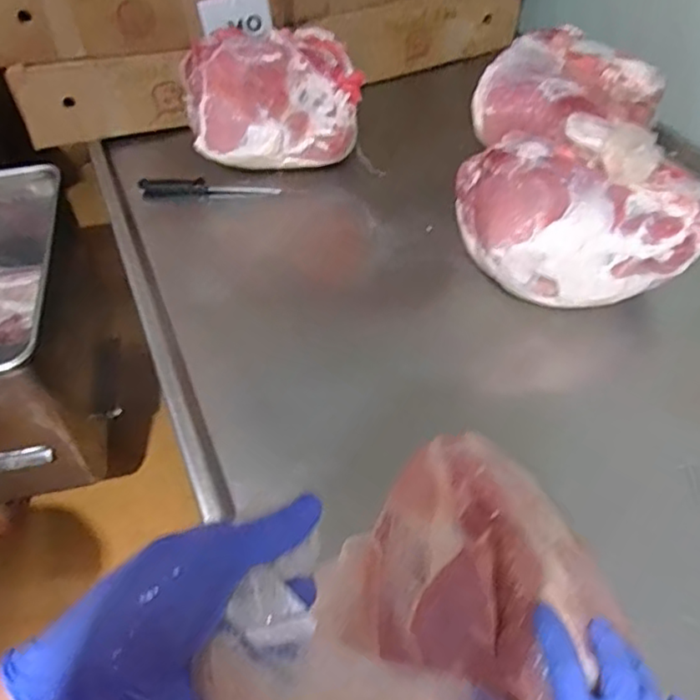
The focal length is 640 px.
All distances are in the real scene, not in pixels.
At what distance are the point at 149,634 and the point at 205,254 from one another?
3.758 feet

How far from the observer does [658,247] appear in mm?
887

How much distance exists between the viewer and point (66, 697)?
0.869 ft

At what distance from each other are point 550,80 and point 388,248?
39.5cm

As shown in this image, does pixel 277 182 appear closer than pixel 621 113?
No

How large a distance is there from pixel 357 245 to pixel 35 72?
0.705m

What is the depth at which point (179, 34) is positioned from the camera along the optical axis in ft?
4.275

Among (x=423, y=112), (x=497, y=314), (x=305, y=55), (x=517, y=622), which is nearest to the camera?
(x=517, y=622)

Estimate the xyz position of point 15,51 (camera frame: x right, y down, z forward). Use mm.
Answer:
(-616, -550, 1179)

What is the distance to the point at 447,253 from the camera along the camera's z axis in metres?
1.120

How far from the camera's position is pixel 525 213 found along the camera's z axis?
874mm

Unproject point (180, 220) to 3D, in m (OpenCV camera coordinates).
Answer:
(-0.349, -0.268, 1.320)

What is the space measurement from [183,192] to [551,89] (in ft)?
2.384

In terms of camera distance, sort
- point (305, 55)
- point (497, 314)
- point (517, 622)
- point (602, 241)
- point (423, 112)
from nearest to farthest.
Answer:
point (517, 622)
point (602, 241)
point (497, 314)
point (305, 55)
point (423, 112)

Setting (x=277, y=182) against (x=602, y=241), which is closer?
(x=602, y=241)

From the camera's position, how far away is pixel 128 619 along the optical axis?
10.77 inches

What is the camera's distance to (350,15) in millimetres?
1499

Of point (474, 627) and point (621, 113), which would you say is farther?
point (621, 113)

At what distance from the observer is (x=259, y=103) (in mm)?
1159

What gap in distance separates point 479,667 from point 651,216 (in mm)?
670

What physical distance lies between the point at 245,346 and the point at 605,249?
0.804 metres

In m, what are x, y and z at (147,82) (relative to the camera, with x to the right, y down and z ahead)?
(-0.423, -0.560, 1.339)

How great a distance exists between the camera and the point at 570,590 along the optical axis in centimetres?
47.0
